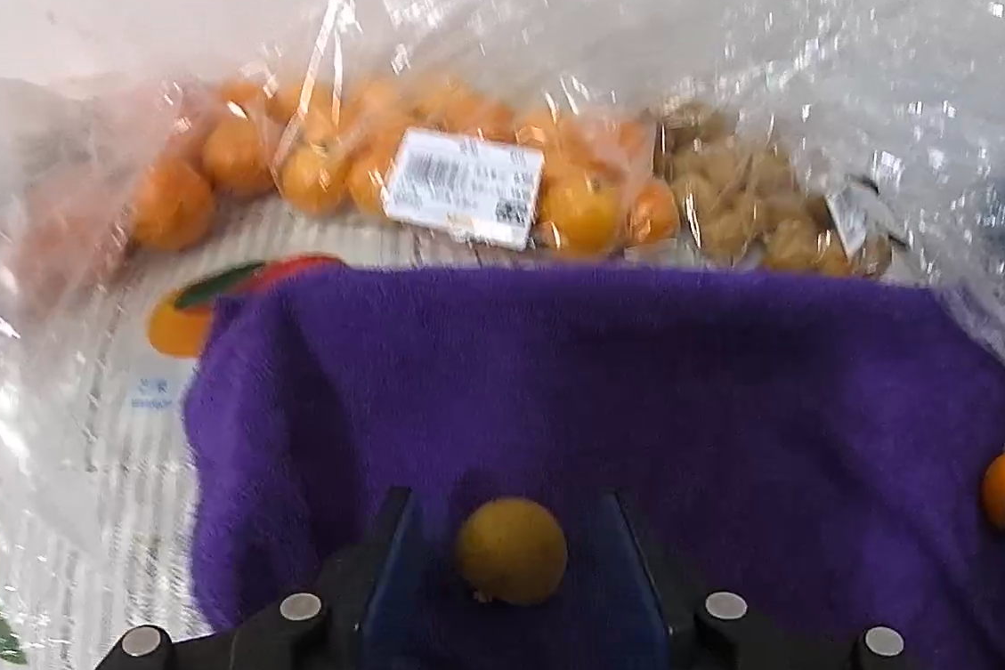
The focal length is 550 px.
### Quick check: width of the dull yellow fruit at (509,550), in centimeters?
2.7 cm, roughly.

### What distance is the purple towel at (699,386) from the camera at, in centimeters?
Somewhere near 18.0 cm.

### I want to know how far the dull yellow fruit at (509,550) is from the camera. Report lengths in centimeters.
Looks like 12.1 cm.

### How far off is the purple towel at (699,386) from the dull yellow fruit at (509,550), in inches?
Around 3.7 in, point to point.

